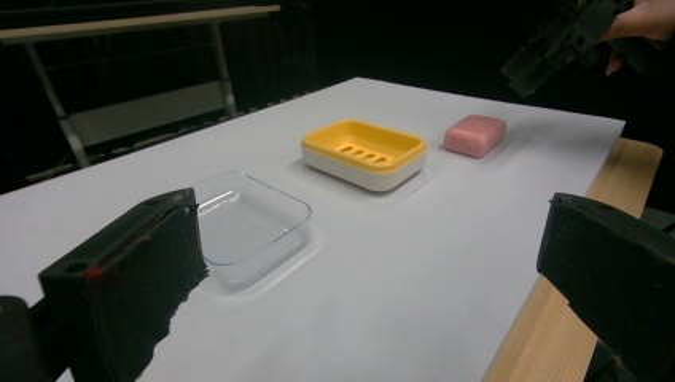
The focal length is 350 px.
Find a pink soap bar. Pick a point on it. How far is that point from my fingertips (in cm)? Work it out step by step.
Where the fingertips would meet: pixel (367, 214), depth ≈ 11.4 cm
Pink soap bar: pixel (476, 134), depth ≈ 41.6 cm
Ahead = object depth − fingertip depth = 41.6 − 11.4 = 30.2 cm
Right of the fingertips ≈ 15.8 cm
Down from the fingertips ≈ -7.6 cm
Total distance = √(ahead² + right² + down²) = √(30.2² + 15.8² + (-7.6)²) = 34.9 cm
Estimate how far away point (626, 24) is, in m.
0.346
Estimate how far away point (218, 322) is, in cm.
23.6
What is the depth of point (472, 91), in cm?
112.1
